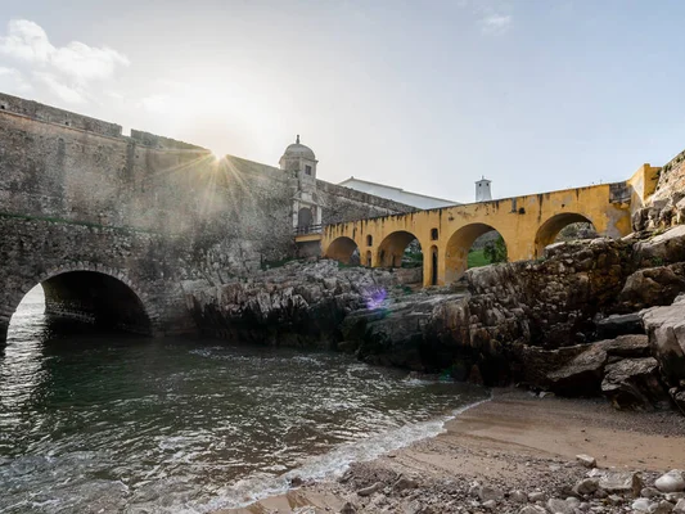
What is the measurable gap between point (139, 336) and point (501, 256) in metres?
21.4

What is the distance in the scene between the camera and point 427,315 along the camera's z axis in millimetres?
13937

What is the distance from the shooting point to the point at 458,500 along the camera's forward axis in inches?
187

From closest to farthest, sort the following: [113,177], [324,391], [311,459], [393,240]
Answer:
[311,459] → [324,391] → [113,177] → [393,240]

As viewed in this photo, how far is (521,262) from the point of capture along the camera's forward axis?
1270 centimetres

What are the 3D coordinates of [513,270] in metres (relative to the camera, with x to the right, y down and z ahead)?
(5.21, 0.41, 12.67)

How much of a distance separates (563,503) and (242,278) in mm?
22937

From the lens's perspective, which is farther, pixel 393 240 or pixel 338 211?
pixel 338 211

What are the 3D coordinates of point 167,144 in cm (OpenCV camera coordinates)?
(-1022, -657, 2379)

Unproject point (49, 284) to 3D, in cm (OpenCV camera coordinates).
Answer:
(-2022, 191, 2793)

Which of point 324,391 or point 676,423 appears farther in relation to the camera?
point 324,391

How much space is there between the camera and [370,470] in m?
5.79

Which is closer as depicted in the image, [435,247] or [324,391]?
[324,391]

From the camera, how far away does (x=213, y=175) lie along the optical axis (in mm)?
26209

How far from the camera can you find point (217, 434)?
25.2 feet

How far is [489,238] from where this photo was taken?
37.6 meters

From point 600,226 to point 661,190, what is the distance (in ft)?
9.71

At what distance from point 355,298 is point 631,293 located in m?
10.4

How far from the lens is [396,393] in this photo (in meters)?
10.6

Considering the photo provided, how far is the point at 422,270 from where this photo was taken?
78.9 feet

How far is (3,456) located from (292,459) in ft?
15.7

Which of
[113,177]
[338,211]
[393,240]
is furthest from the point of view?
[338,211]

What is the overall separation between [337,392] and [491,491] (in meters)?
6.27
